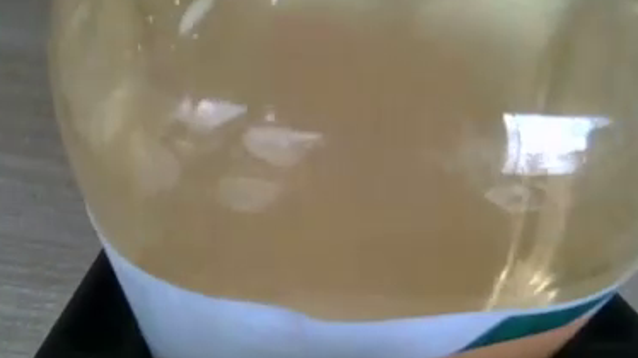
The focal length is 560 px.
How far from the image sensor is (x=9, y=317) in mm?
161

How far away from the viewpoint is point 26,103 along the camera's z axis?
0.652 feet

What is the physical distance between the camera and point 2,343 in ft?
0.51

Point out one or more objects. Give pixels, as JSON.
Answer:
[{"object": "bottle", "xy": [393, 159]}]

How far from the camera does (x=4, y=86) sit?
0.654 ft

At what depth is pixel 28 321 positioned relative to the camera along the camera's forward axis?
0.530ft

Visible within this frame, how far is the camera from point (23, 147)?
0.19 meters
